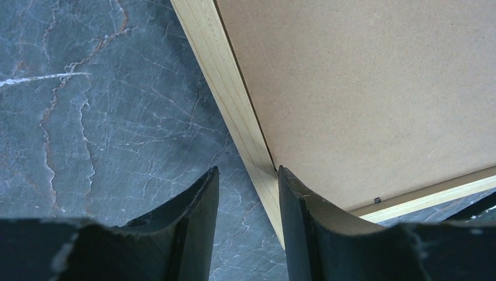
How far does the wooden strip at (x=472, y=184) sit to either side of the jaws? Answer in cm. Right 16.5 cm.
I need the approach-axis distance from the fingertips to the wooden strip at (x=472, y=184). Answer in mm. 12 mm.
